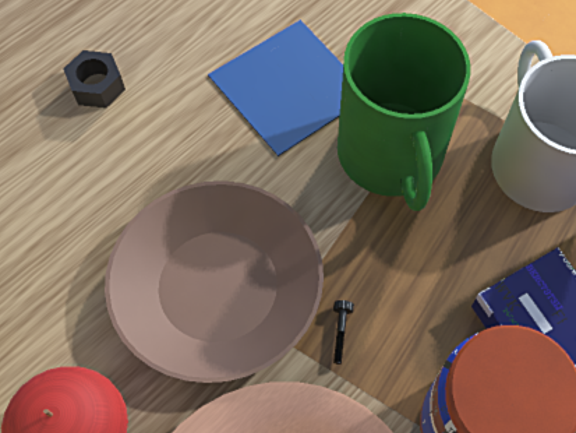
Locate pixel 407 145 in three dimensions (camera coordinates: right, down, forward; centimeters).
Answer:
(8.3, -4.9, 54.4)

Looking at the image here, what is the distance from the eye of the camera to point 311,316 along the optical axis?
21.61 inches

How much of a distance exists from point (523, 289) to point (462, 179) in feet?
0.365

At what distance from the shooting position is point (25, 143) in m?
0.638

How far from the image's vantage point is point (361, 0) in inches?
27.40

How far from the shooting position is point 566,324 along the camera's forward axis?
1.757 feet

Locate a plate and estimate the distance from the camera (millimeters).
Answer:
(214, 281), 581 millimeters

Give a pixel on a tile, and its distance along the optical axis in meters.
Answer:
(285, 87), 0.655 meters

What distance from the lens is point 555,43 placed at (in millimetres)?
1578

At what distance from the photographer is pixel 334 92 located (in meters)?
0.652

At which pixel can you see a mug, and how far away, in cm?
(406, 83), 61.6 cm

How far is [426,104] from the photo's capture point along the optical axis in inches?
24.61

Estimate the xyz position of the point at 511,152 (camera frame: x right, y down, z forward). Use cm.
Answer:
(16.4, -4.7, 57.5)

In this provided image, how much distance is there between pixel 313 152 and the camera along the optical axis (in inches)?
24.83
